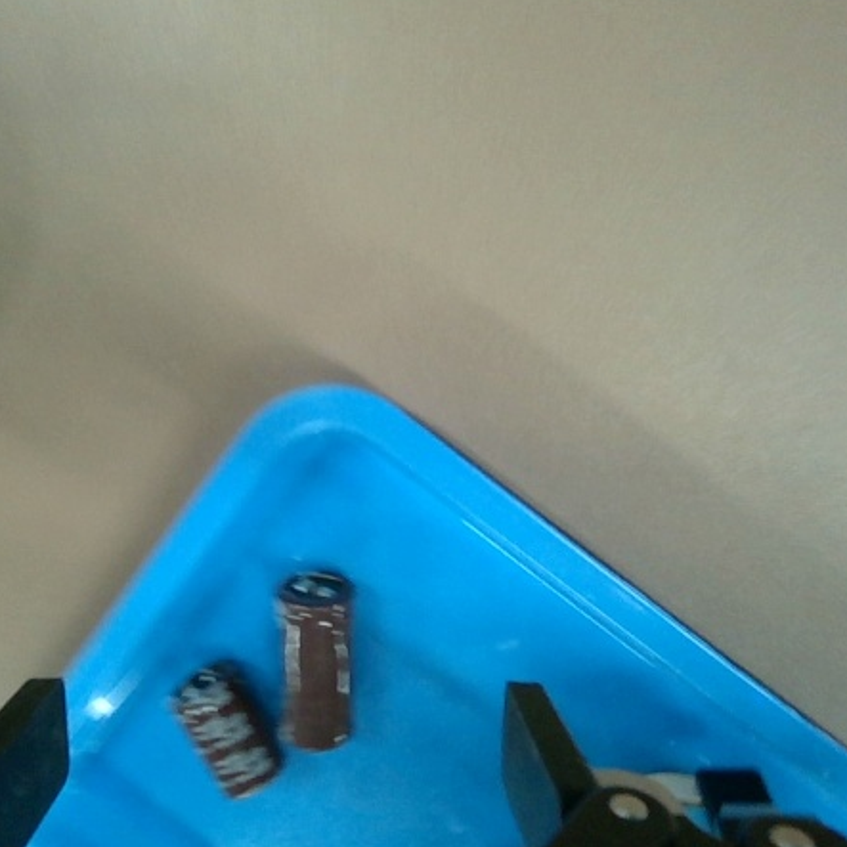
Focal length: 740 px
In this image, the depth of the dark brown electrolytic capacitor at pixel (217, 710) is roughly 28.1 cm.
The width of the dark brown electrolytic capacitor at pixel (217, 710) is 2.7 cm.
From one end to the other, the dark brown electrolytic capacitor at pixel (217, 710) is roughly 5.0 cm.
